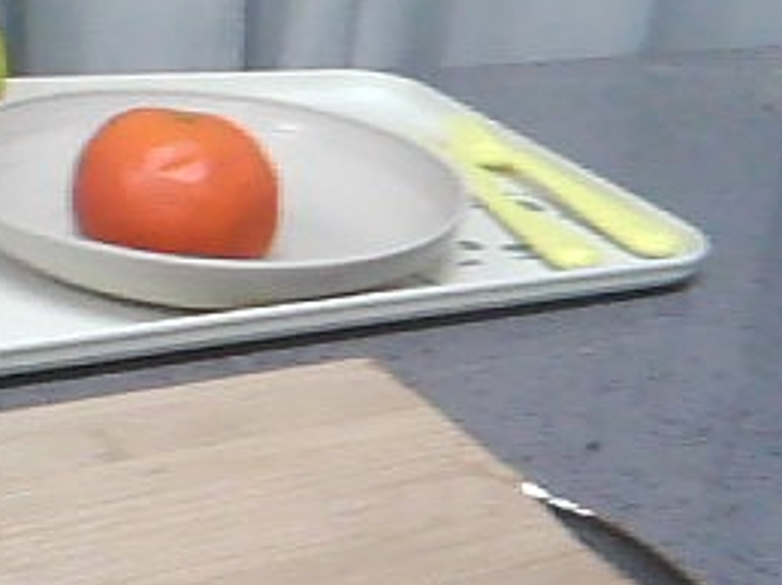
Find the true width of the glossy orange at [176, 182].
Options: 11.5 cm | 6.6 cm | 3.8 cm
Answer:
6.6 cm
